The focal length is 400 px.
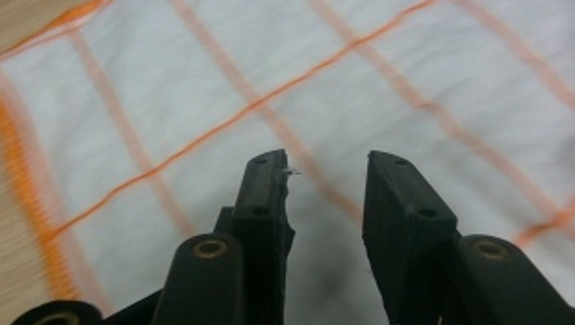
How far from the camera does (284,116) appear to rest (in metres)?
0.148

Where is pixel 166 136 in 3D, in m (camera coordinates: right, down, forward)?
(-0.045, -0.010, 0.150)

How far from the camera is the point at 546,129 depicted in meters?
0.134

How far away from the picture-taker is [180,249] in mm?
68

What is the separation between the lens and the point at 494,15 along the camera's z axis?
0.516 ft

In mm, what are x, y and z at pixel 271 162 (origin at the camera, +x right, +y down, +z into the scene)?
(-4, 0, 92)

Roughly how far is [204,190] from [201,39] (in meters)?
0.069

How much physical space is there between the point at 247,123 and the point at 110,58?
0.233ft

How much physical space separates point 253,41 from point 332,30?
0.107ft

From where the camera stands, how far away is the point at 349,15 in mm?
166

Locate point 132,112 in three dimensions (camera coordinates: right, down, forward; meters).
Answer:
(-0.060, -0.019, 0.157)

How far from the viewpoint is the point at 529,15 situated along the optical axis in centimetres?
15.5

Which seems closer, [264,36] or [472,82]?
[472,82]

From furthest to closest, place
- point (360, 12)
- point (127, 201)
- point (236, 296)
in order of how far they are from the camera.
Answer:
point (360, 12)
point (127, 201)
point (236, 296)

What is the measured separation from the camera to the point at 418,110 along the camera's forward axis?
14.3 cm

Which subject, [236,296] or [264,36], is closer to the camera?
[236,296]

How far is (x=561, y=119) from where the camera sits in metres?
0.134

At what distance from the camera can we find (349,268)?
0.121 metres

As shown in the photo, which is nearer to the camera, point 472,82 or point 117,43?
point 472,82

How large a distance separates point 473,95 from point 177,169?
109mm

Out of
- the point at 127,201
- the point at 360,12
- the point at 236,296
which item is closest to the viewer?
the point at 236,296
